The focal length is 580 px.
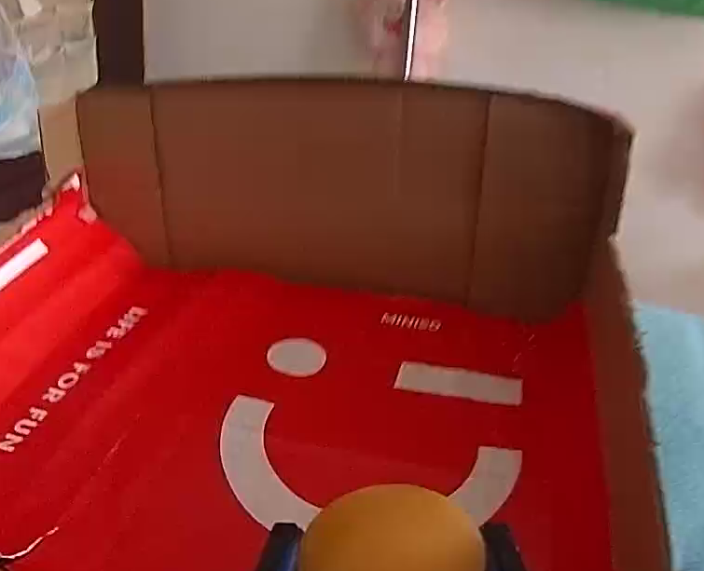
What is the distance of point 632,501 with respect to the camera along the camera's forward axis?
15.1 centimetres

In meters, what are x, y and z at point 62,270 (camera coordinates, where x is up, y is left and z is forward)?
(0.017, 0.193, 0.350)

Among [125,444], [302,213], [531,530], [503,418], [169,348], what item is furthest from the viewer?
[302,213]

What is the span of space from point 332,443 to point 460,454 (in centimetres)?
5.8

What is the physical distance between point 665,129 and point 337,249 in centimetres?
93.8

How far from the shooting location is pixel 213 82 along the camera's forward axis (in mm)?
330

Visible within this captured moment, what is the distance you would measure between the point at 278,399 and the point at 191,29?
1254mm

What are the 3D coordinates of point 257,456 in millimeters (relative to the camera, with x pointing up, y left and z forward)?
(-74, 42, 239)

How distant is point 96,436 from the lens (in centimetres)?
24.7

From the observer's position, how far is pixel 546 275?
325 millimetres

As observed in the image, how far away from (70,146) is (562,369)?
35.5 centimetres

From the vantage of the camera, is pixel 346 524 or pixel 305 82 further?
pixel 305 82

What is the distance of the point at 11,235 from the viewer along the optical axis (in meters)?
0.324

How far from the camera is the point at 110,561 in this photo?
0.612ft

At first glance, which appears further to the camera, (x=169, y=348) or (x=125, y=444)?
(x=169, y=348)

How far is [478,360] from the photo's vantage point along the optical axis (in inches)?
12.18

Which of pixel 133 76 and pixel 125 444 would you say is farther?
pixel 133 76

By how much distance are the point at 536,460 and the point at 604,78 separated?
997mm

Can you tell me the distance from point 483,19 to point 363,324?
0.926m

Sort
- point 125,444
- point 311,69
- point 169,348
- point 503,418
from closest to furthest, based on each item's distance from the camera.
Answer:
point 125,444 → point 503,418 → point 169,348 → point 311,69

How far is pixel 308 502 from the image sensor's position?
0.218 meters

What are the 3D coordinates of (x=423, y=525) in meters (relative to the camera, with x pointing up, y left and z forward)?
(-0.046, -0.014, 0.103)

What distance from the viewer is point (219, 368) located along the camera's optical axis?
0.972ft
